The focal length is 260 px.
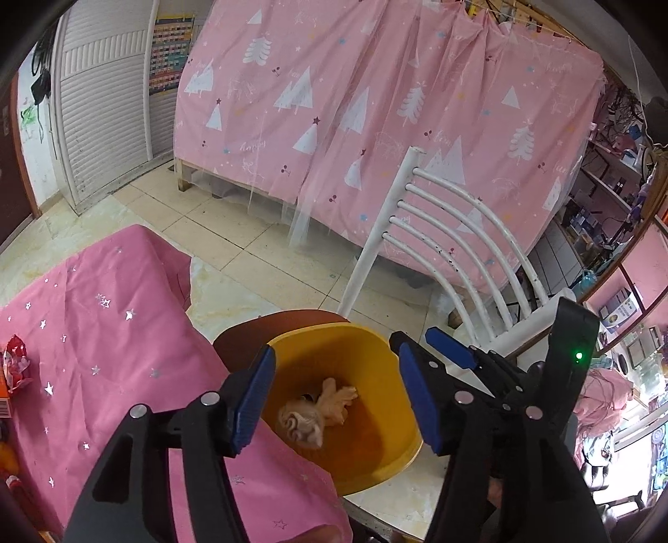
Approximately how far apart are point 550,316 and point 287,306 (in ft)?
3.292

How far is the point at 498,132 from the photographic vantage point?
2.392ft

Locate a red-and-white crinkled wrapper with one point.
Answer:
(15, 364)

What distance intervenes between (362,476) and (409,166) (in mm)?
460

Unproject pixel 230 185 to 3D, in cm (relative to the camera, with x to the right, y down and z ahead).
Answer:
(-64.1, -60.1, 138.3)

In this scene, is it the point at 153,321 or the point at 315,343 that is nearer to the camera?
the point at 153,321

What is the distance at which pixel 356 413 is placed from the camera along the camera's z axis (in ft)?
1.440

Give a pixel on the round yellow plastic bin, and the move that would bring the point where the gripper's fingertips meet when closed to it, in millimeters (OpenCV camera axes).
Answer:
(376, 359), offset (61, 79, 244)

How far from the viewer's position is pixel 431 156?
2.954 feet

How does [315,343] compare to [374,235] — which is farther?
[374,235]

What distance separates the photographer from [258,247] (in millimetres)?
1293

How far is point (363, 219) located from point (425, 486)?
1127mm

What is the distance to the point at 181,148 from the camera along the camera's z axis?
3.872 feet

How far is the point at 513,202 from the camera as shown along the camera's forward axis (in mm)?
824

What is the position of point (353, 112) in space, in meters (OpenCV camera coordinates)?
(0.071, -0.699, 0.872)

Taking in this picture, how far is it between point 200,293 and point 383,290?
0.892 meters

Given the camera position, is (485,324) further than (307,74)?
No

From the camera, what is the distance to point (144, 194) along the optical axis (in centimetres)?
133.6

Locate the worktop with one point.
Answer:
(105, 334)

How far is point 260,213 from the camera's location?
1.309m
